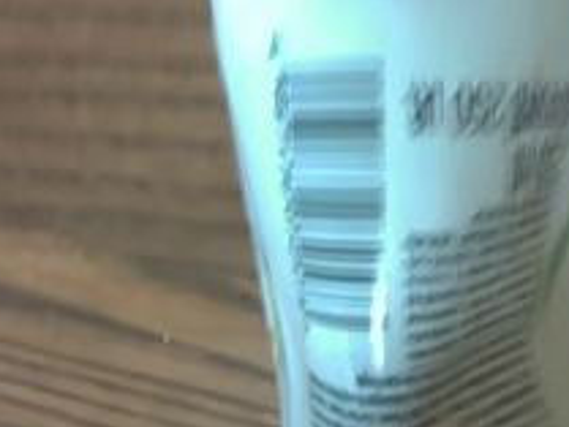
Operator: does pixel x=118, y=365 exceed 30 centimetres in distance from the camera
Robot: No
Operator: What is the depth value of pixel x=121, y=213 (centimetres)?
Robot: 16.4
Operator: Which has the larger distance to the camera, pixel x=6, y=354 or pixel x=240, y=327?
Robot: pixel x=6, y=354
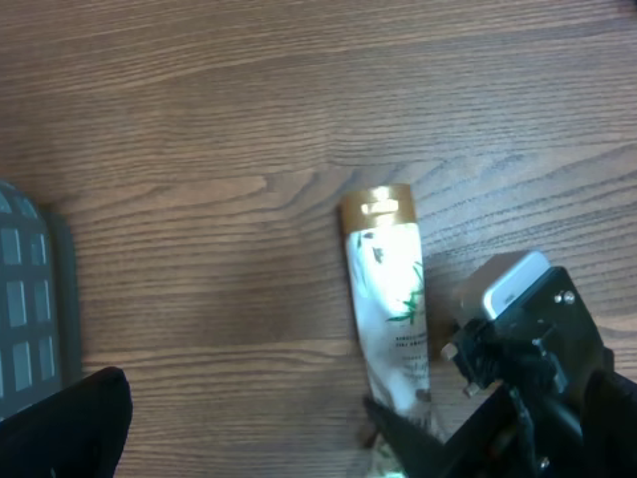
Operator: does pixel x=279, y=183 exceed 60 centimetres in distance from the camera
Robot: No
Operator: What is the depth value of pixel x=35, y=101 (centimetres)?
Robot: 35.6
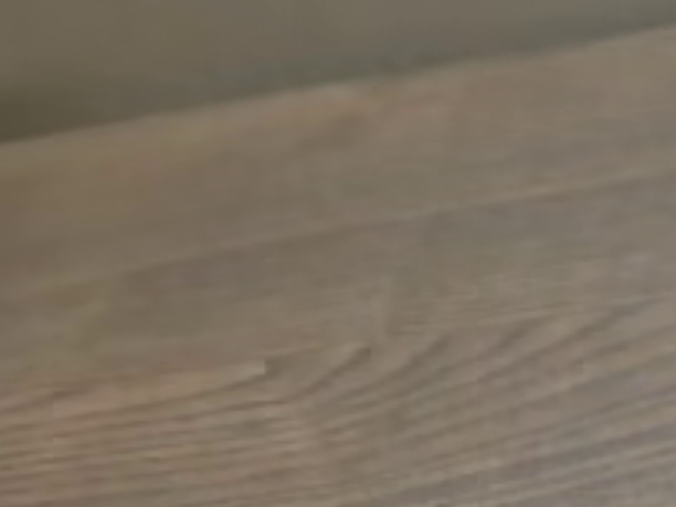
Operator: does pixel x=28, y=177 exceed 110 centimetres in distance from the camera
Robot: No
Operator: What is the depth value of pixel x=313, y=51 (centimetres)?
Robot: 61.4
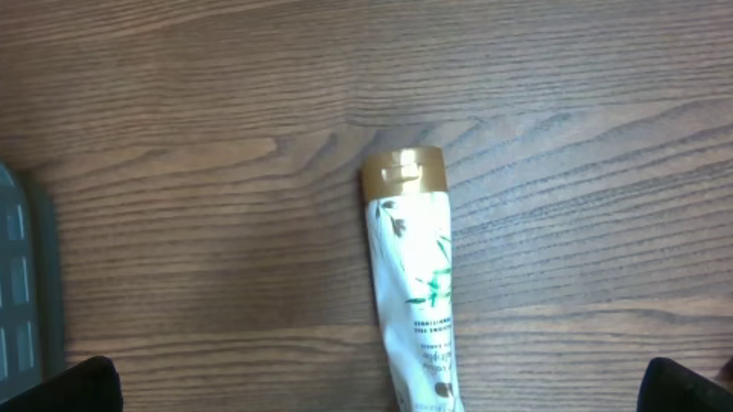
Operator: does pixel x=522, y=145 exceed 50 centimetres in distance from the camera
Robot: No
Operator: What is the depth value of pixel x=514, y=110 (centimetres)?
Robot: 31.3
